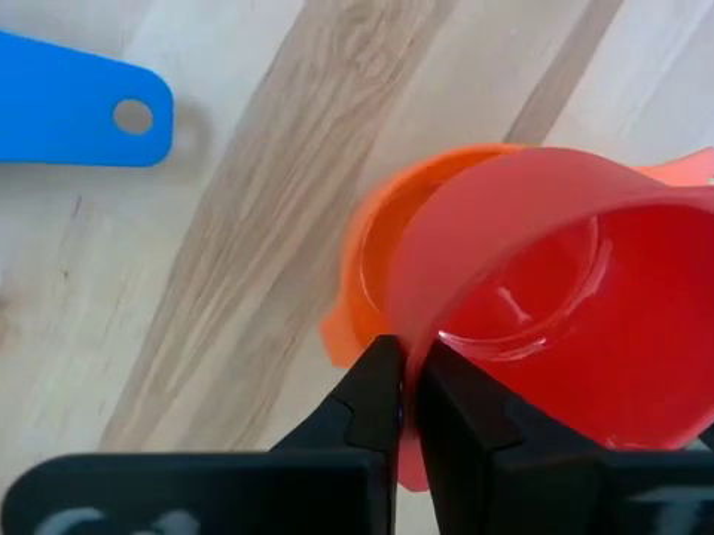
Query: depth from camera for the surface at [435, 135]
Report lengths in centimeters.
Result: About 19.9 centimetres.
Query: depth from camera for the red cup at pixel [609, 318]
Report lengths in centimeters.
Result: About 14.3 centimetres.
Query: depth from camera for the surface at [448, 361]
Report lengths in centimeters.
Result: About 8.9 centimetres.
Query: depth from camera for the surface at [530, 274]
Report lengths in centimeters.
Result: About 14.5 centimetres.
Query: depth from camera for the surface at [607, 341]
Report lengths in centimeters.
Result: About 14.2 centimetres.
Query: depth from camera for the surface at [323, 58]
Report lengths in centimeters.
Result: About 18.6 centimetres.
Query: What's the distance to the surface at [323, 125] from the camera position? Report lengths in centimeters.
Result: Depth: 19.2 centimetres.
